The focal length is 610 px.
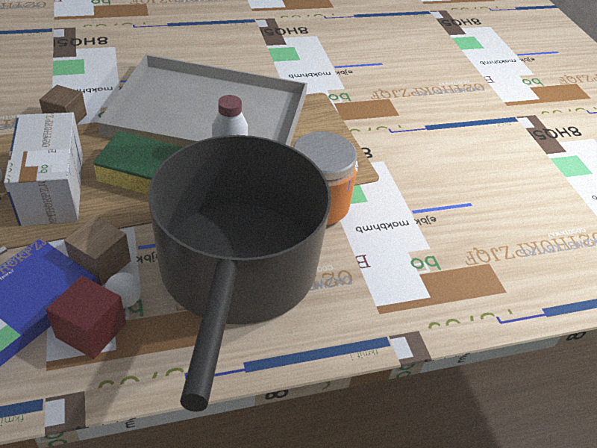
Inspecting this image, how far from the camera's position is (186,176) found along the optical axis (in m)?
0.74

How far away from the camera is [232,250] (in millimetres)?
759

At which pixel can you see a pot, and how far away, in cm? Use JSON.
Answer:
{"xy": [236, 220], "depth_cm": 79.6}

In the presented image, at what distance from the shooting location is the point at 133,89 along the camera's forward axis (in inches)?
38.57

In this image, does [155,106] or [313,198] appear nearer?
[313,198]

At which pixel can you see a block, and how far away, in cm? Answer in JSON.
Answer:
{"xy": [63, 102], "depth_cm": 87.4}

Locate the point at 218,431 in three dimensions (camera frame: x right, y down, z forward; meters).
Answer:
(-0.170, 0.440, 1.297)

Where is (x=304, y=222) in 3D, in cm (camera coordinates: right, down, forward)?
(0.7, -0.2, 78.2)

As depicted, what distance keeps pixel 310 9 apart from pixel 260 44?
179 millimetres

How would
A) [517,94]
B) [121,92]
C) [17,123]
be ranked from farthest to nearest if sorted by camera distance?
[517,94] > [121,92] > [17,123]

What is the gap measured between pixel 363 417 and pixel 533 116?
73.0 centimetres

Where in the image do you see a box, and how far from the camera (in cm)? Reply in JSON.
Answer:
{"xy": [45, 169], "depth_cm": 73.0}

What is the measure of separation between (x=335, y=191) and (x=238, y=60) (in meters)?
0.43

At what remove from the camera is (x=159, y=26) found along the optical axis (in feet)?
3.72

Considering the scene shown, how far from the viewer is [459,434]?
4.395ft

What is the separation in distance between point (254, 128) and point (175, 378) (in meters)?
0.43

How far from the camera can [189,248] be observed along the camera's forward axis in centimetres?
61.0

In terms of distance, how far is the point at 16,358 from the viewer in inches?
25.19

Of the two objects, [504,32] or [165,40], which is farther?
[504,32]

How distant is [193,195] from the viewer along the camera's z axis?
0.77 meters
